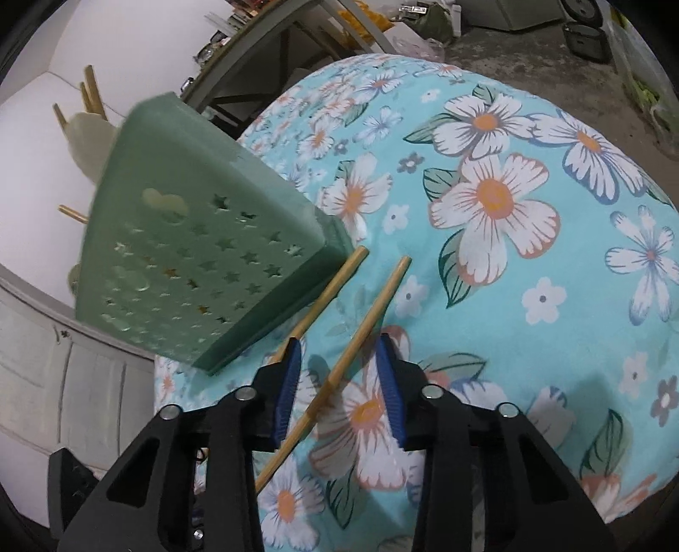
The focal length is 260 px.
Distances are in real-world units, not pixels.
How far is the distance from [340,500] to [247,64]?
74.43 inches

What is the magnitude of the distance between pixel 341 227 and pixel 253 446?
0.138 m

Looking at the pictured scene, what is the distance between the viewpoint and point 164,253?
0.118 meters

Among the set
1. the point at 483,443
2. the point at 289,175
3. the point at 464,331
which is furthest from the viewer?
the point at 289,175

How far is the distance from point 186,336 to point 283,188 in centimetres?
13.2

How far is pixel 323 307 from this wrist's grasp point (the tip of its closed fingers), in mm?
29

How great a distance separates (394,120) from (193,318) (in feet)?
0.682

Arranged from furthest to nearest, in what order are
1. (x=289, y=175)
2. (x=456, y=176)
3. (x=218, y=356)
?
(x=289, y=175), (x=218, y=356), (x=456, y=176)

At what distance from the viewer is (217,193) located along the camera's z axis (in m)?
0.105

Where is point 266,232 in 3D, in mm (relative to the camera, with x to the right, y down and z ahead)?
(-35, -24, 127)

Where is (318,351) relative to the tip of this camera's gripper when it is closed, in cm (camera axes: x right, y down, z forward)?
(-1.1, 0.2, 0.9)

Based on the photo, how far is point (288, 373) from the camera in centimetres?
9.3

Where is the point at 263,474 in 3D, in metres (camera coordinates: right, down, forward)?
(-0.044, 0.118, 0.122)

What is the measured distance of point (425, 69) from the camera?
0.605 feet

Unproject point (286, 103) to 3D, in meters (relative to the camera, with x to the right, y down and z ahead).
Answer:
(-0.090, -0.321, 0.389)

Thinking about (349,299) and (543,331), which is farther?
(349,299)

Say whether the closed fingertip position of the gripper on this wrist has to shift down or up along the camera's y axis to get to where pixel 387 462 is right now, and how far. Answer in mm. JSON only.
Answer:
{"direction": "down", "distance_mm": 41}

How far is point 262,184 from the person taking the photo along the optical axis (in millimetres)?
119

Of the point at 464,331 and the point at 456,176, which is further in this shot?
the point at 456,176

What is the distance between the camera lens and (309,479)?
107mm

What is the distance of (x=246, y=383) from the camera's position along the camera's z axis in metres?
0.172

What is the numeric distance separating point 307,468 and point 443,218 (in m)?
0.146

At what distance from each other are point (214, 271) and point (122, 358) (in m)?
1.688

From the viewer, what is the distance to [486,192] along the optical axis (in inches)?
4.13

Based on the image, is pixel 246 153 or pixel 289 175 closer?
pixel 246 153

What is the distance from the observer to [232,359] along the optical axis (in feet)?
0.634

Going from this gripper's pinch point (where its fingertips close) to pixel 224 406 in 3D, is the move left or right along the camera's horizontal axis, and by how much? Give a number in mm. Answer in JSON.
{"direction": "left", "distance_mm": 36}
